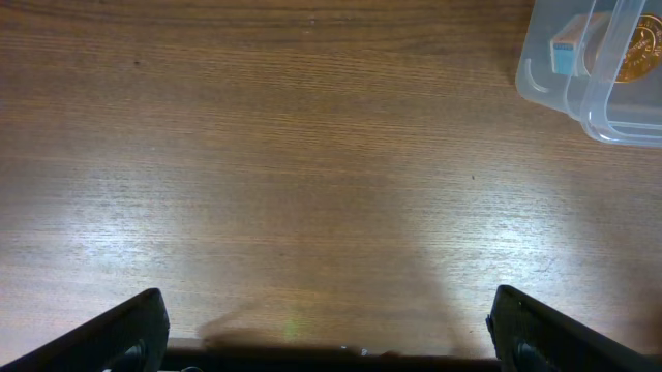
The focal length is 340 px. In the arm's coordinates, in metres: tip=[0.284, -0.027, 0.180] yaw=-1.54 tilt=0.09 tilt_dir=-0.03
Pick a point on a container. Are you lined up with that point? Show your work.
Container: pixel (614, 107)
Going straight down, the gripper lands at: (330, 144)
Error right in the picture ≈ 0.223 m
Error up in the picture ≈ 0.031 m
Picture right, in the arm's axes = (cos(yaw), sin(yaw)) = (cos(-1.54), sin(-1.54)) = (0.031, -1.000)
Picture up, in the arm's axes = (-sin(yaw), cos(yaw)) = (1.000, 0.031)
Move = error right * picture right + error up * picture up = 0.223 * (0.031, -1.000) + 0.031 * (1.000, 0.031) = (0.038, -0.222) m
New position = tip + move = (0.284, -0.027) + (0.038, -0.222) = (0.322, -0.249) m
Length of the move = sqrt(0.038^2 + (-0.222)^2) = 0.225 m
Lined up (within 0.02 m)? 0.225 >= 0.02, so no
